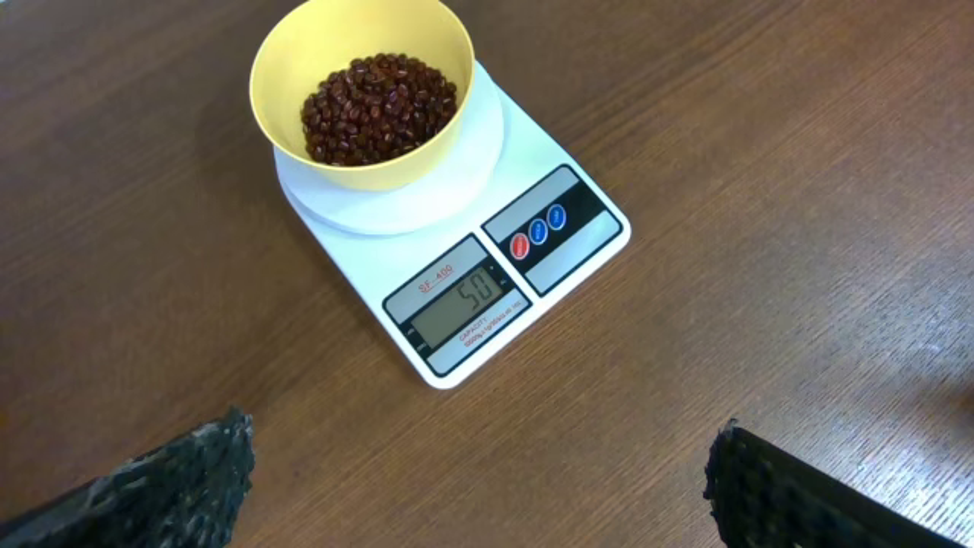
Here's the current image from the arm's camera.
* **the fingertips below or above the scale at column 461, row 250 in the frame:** below
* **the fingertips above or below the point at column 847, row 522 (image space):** above
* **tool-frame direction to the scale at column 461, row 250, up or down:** down
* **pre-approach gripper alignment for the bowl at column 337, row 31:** left: 89mm, up: 74mm
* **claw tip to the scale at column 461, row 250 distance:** 201mm
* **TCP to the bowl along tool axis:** 254mm
